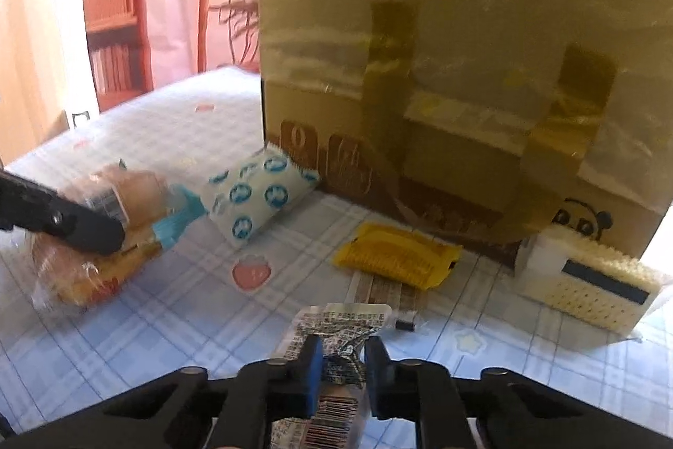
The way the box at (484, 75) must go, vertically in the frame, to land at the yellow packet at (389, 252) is down.
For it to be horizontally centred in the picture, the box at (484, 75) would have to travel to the left.
